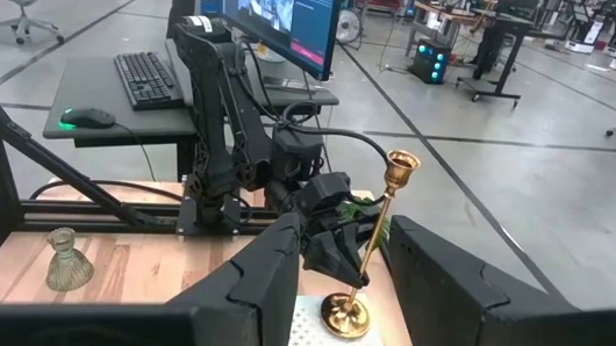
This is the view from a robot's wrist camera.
How far away from the viewer does the surface at (374, 273) sit?
Answer:
The z-distance from the camera to the surface at (374, 273) is 76.3 cm.
Find the distance between the surface at (78, 318) and the camera.
Answer:
From the viewpoint of this photo, the surface at (78, 318) is 3.5 cm away.
Quick one: depth of the surface at (43, 159)?
Answer:
Measured from the camera, the surface at (43, 159) is 64.2 cm away.
For the log: distance between the surface at (374, 273) and the surface at (78, 318)?
Answer:
A string stretched from the surface at (374, 273) to the surface at (78, 318) would measure 76.8 cm.
In this picture, how far from the camera is the surface at (88, 253)?
Answer:
Looking through the camera, the surface at (88, 253) is about 69.3 cm away.
How far would I have to move to get from the surface at (584, 184) to the surface at (80, 49) in a straight line?
Answer:
The vector from the surface at (584, 184) to the surface at (80, 49) has a length of 492.2 cm.
